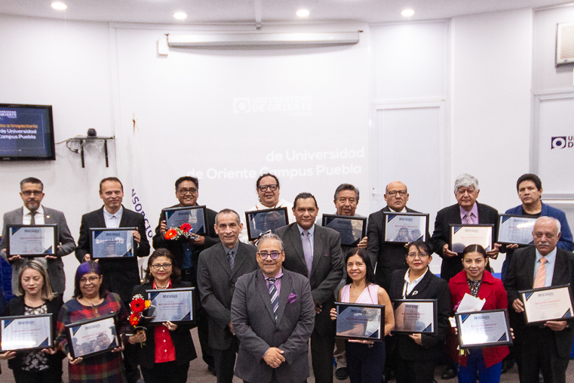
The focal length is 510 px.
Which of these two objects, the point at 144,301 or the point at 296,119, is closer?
the point at 144,301

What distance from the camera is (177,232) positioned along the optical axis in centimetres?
396

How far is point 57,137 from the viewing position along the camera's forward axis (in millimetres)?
6426

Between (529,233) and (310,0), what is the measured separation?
11.8ft

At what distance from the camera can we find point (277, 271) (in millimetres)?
3247

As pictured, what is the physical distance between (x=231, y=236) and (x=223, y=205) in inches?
128

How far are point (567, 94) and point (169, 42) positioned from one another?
198 inches

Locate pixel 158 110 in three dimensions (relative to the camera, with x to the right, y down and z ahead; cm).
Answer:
(-172, -107, 677)

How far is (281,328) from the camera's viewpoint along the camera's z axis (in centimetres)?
319

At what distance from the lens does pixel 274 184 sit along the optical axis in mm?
4170

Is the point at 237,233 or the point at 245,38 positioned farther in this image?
the point at 245,38

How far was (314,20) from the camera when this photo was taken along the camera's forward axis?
6931 mm

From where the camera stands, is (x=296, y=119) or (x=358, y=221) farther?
(x=296, y=119)

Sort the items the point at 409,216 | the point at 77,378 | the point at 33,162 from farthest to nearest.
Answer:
the point at 33,162 → the point at 409,216 → the point at 77,378

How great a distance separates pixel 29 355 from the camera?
3.34 meters

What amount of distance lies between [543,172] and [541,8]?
2.02 m

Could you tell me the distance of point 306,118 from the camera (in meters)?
6.98

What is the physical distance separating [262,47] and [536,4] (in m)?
3.41

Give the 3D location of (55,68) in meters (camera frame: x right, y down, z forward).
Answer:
(-2.96, -1.56, 6.47)

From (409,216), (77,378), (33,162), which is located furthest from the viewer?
(33,162)

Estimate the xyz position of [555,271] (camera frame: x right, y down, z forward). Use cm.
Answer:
(189, 57, 366)

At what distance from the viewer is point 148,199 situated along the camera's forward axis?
6687 millimetres

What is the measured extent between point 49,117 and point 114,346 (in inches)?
160
